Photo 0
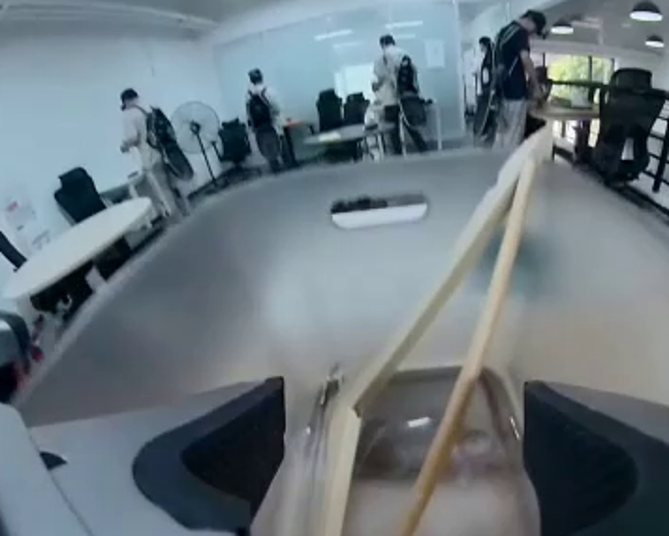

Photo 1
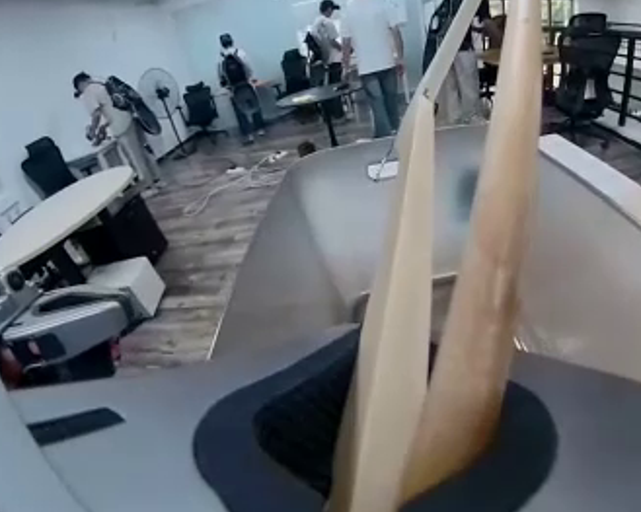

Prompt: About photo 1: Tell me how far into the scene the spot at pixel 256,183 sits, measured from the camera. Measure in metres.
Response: Close to 3.28 m.

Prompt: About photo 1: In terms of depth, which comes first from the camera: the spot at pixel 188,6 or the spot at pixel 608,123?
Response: The spot at pixel 608,123 is the nearer one.

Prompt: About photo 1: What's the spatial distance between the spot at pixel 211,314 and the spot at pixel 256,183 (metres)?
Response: Close to 1.82 m.

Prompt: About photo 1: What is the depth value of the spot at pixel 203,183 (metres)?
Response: It's 3.66 m away.

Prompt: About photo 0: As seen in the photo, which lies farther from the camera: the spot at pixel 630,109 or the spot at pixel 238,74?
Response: the spot at pixel 238,74

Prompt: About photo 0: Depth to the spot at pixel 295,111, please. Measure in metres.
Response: About 5.59 m from the camera.

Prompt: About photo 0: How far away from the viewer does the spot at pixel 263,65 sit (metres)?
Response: Depth: 5.13 m.

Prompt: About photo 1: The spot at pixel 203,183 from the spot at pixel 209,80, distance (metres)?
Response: Roughly 3.48 m in a straight line.

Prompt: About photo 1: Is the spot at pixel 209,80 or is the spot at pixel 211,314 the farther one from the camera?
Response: The spot at pixel 209,80 sits farther back.

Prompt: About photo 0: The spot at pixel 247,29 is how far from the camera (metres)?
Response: Estimated at 4.75 m.

